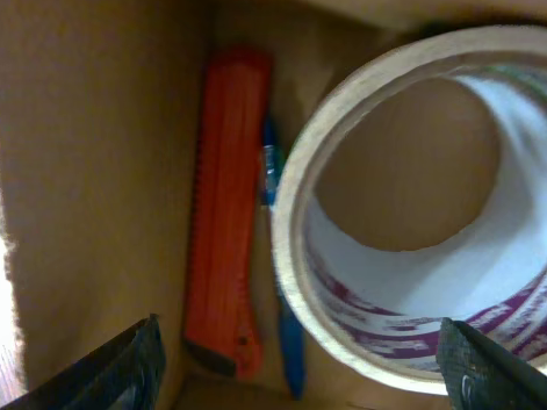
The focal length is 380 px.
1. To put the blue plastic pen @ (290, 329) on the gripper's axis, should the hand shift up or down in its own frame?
Go down.
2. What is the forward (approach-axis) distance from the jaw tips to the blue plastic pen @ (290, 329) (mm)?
67 millimeters in the pointing direction.
